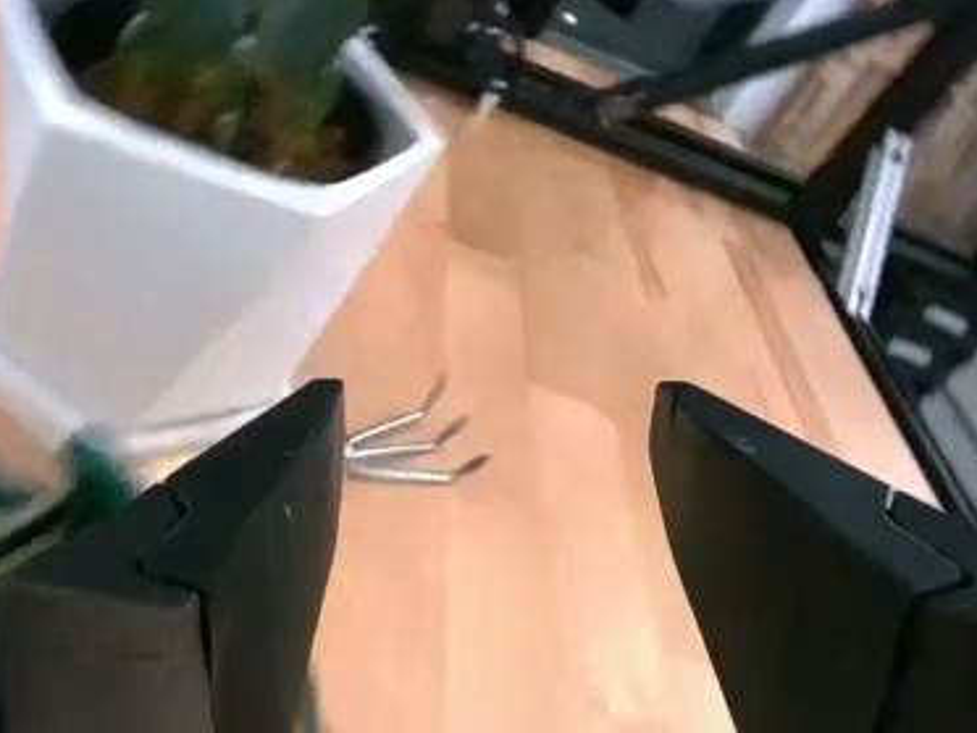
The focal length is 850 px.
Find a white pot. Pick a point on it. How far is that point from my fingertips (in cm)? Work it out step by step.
Where the fingertips would meet: pixel (496, 416), depth ≈ 11.0 cm
White pot: pixel (179, 261), depth ≈ 24.3 cm
Forward = object depth - fingertip depth = 24.3 - 11.0 = 13.3 cm
Right of the fingertips ≈ -7.8 cm
Down from the fingertips ≈ -2.1 cm
Total distance = sqrt(forward^2 + right^2 + down^2) = sqrt(13.3^2 + (-7.8)^2 + (-2.1)^2) = 15.6 cm
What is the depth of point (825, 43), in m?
0.64
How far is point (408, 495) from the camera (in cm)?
35.2
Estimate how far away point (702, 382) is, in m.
0.50
